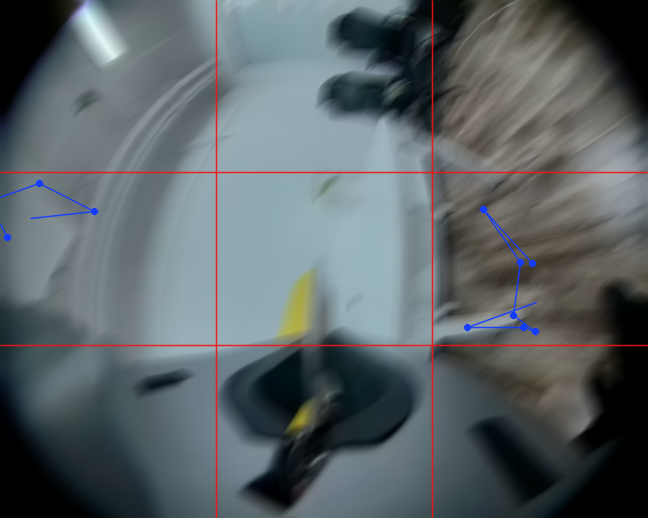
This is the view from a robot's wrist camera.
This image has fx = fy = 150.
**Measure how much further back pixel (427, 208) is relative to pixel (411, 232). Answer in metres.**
Looks like 0.657 metres.

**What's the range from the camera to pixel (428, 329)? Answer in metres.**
It's roughly 0.366 metres from the lens.

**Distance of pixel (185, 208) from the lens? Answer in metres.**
1.048 metres or so.

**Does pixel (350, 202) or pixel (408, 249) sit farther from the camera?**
Looks like pixel (350, 202).

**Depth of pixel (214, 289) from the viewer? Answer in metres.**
I'd estimate 0.951 metres.

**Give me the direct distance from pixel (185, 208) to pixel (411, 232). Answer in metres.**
I'd say 1.656 metres.

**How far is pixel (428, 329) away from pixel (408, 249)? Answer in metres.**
That's roughly 0.241 metres.

